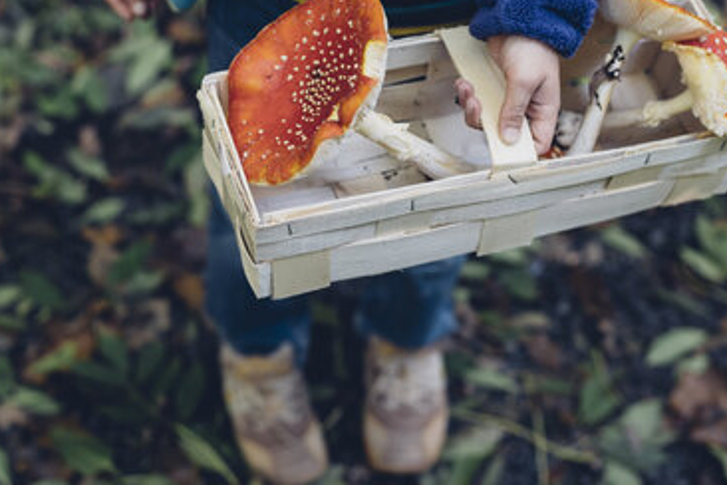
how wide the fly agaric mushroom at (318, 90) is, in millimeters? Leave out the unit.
104
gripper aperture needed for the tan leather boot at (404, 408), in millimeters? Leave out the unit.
79
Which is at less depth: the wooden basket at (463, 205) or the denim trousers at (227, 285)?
wooden basket
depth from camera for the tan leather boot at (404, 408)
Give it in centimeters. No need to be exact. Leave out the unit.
121
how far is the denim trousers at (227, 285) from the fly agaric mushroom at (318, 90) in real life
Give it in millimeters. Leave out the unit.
352
